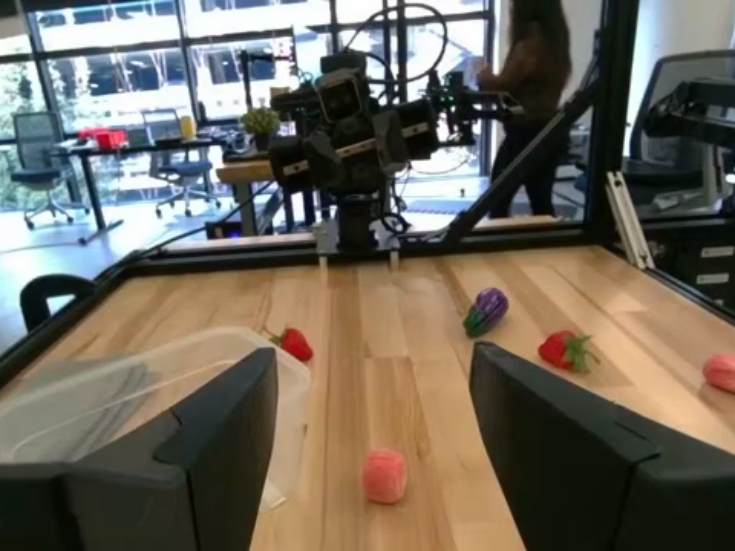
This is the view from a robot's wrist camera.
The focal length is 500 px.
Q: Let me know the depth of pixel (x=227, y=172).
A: About 193.7 centimetres
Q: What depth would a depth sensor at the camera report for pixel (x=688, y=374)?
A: About 43.7 centimetres
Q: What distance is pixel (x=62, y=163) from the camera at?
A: About 405.9 centimetres
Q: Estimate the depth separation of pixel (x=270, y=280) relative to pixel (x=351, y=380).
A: About 25.0 centimetres
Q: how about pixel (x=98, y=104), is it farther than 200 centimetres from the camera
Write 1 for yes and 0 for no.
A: 1
